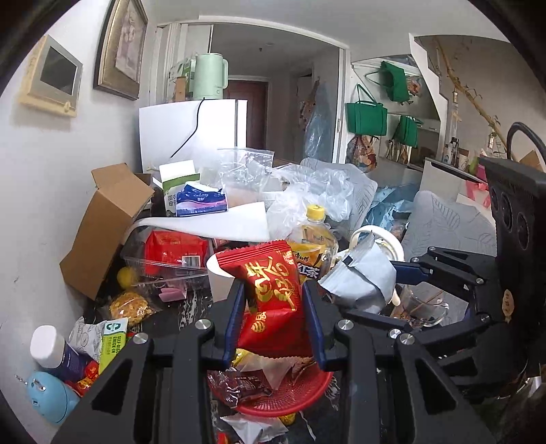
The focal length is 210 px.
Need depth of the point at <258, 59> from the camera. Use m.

2.256

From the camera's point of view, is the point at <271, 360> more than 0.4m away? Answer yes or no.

no

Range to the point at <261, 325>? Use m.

0.100

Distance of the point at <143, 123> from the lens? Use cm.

69.8

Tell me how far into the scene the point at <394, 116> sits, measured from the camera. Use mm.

1818

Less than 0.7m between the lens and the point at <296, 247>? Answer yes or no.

yes

